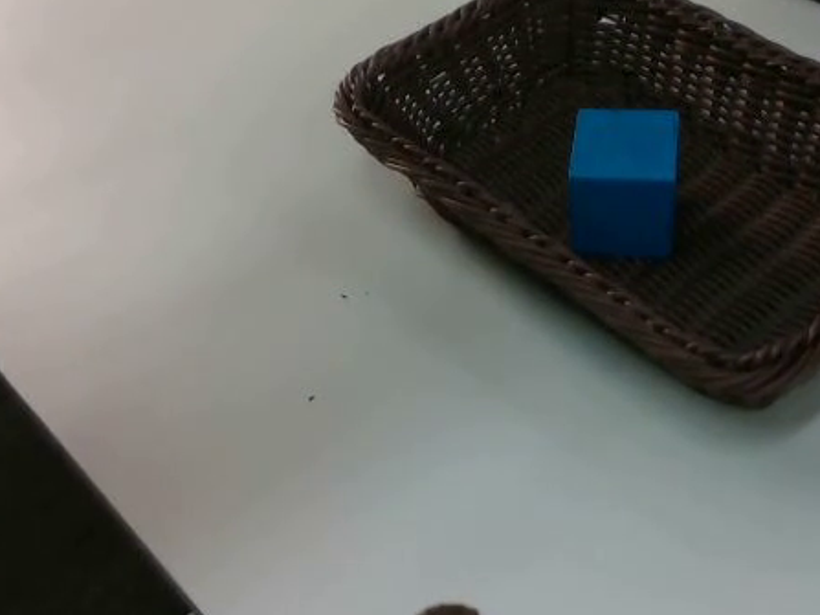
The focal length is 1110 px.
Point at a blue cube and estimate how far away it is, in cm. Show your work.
Location: (626, 149)
Edge pixels: (621, 255), (624, 110)
Apparent size = √((624 - 621)² + (255 - 110)²) = 145 px
Actual size ≈ 6.9 cm
Distance from the camera = focal length · actual size / apparent size = 1110 · 6.9 / 145 = 52.8 cm
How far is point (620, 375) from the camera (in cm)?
51.4
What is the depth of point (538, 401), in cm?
50.7
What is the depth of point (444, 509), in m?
0.471
